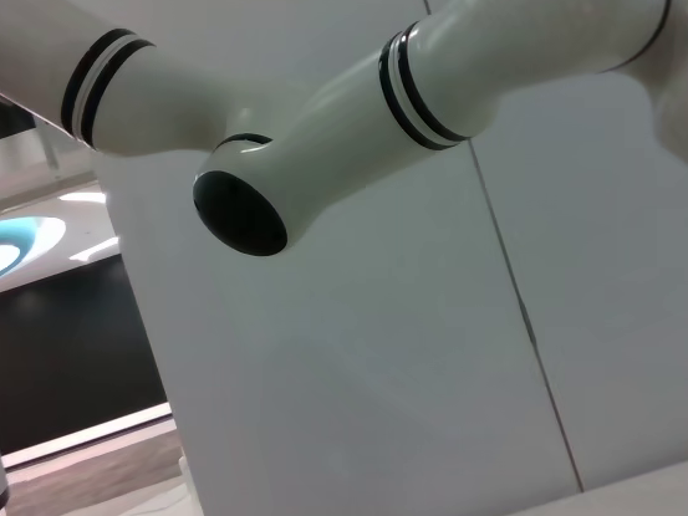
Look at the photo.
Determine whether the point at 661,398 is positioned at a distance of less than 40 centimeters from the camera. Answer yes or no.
no
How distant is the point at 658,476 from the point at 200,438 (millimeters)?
475 millimeters
